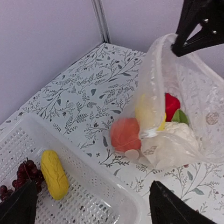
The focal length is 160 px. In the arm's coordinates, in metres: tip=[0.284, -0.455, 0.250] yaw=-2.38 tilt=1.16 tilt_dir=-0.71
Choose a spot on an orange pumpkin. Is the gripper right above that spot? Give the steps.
Orange pumpkin: pixel (125, 134)
Where the gripper would land: (119, 212)
Error right in the image ≈ 0.028 m
Error up in the image ≈ 0.136 m
Image right, in the arm's axes = (cos(yaw), sin(yaw)) = (cos(-2.38), sin(-2.38)) = (-0.724, -0.690)
Image up, in the arm's axes = (-sin(yaw), cos(yaw)) = (0.690, -0.724)
Move = error right · image right + error up · image up = 0.028 · (-0.724, -0.690) + 0.136 · (0.690, -0.724) = (0.074, -0.118) m
New position = tip + move = (0.284, -0.455) + (0.074, -0.118) = (0.358, -0.573) m
Distance to move = √(0.074² + (-0.118)²) = 0.139 m
Lined up (within 0.02 m)? 0.139 ≥ 0.02, so no
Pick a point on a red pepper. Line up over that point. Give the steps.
Red pepper: pixel (171, 105)
Where the gripper would land: (119, 212)
Error right in the image ≈ 0.127 m
Error up in the image ≈ 0.172 m
Image right, in the arm's axes = (cos(yaw), sin(yaw)) = (cos(-2.38), sin(-2.38)) = (-0.724, -0.690)
Image up, in the arm's axes = (-sin(yaw), cos(yaw)) = (0.690, -0.724)
Move = error right · image right + error up · image up = 0.127 · (-0.724, -0.690) + 0.172 · (0.690, -0.724) = (0.027, -0.212) m
New position = tip + move = (0.284, -0.455) + (0.027, -0.212) = (0.311, -0.667) m
Distance to move = √(0.027² + (-0.212)²) = 0.214 m
Already lined up (within 0.02 m)? 0.214 ≥ 0.02, so no
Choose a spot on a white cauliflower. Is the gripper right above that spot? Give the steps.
White cauliflower: pixel (168, 144)
Where the gripper would land: (119, 212)
Error right in the image ≈ 0.094 m
Error up in the image ≈ 0.087 m
Image right, in the arm's axes = (cos(yaw), sin(yaw)) = (cos(-2.38), sin(-2.38)) = (-0.724, -0.690)
Image up, in the arm's axes = (-sin(yaw), cos(yaw)) = (0.690, -0.724)
Move = error right · image right + error up · image up = 0.094 · (-0.724, -0.690) + 0.087 · (0.690, -0.724) = (-0.008, -0.128) m
New position = tip + move = (0.284, -0.455) + (-0.008, -0.128) = (0.276, -0.583) m
Distance to move = √((-0.008)² + (-0.128)²) = 0.128 m
Lined up (within 0.02 m)? 0.128 ≥ 0.02, so no
